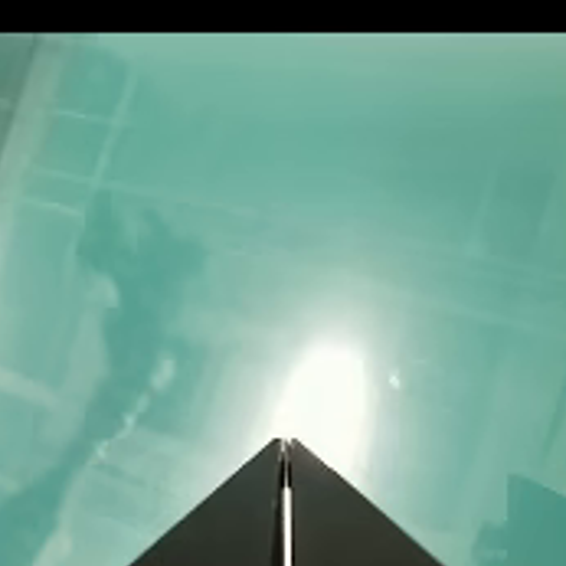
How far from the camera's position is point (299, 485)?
13.8 centimetres

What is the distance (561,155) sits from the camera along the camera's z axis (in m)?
0.358

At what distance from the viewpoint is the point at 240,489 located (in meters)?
0.133

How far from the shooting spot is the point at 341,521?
4.69 inches
